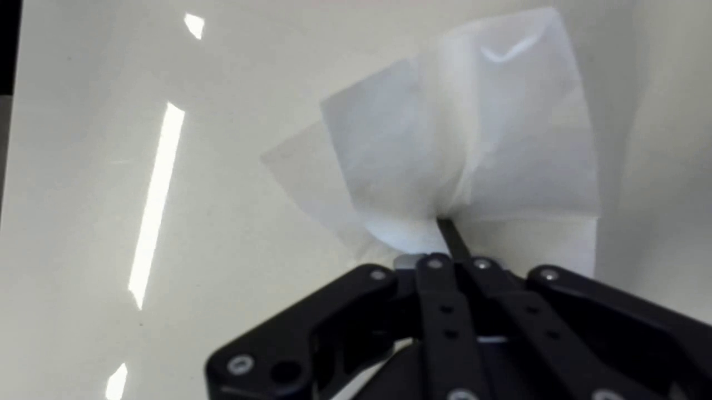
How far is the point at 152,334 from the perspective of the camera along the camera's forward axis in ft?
0.672

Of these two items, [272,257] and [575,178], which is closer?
[575,178]

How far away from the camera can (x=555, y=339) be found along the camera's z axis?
8.7 cm

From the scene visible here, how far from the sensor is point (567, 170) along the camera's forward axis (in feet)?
0.525

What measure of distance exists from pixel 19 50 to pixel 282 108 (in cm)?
12.0

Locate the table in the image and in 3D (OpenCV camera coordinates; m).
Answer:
(233,195), at (-0.055, -0.003, 0.181)

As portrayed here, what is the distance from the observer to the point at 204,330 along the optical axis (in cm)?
20.0

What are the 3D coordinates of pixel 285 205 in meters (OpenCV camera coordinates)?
(-0.032, 0.002, 0.179)

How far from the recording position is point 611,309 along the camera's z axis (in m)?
0.104

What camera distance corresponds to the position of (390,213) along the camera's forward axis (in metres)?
0.170

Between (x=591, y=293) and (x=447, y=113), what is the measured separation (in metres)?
0.082

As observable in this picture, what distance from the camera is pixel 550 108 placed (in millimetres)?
156

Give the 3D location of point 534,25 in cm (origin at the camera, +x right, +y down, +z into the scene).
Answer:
(6.5, -6.5, 15.0)

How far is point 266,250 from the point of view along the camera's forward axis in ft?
0.609

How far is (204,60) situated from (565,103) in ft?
0.473

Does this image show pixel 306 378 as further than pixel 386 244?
No

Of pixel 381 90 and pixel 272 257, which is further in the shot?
pixel 272 257

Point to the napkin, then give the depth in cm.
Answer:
(518, 139), 15.8 cm

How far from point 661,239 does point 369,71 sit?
13.3 centimetres
